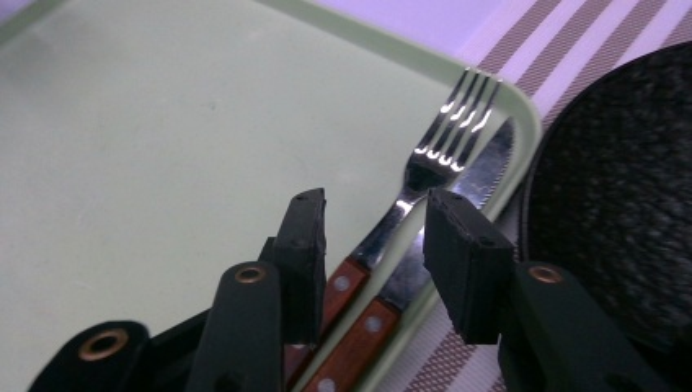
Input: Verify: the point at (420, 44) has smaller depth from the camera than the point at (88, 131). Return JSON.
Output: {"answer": true}
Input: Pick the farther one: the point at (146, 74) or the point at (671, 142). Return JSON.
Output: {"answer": "point at (146, 74)"}
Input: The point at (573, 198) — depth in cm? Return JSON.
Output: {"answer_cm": 13.5}
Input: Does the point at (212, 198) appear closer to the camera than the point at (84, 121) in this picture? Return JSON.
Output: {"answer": true}
